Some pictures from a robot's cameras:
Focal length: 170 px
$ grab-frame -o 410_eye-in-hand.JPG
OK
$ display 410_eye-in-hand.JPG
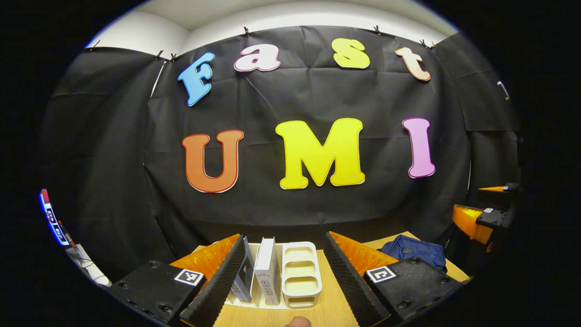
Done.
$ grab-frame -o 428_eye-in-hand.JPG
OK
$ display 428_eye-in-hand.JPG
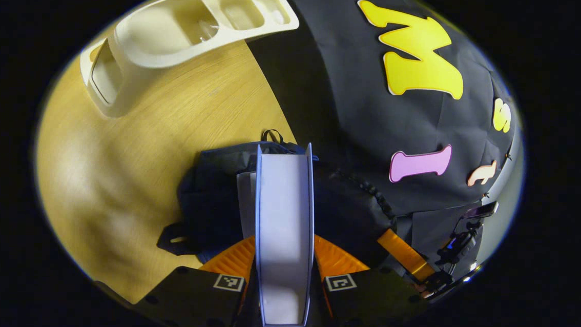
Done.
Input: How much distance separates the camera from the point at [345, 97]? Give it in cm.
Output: approximately 38.8 cm
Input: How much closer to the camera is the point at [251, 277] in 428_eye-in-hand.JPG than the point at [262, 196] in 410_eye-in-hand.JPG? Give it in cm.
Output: 51.9 cm
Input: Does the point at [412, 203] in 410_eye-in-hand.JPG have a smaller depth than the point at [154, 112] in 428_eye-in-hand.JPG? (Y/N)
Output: N
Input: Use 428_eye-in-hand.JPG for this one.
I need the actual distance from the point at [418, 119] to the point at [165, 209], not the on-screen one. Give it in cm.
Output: approximately 66.2 cm
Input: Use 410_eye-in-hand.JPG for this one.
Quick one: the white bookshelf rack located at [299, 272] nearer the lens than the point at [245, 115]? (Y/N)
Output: Y
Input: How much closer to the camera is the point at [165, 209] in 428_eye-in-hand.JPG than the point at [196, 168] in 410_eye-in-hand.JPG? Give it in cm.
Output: 40.0 cm
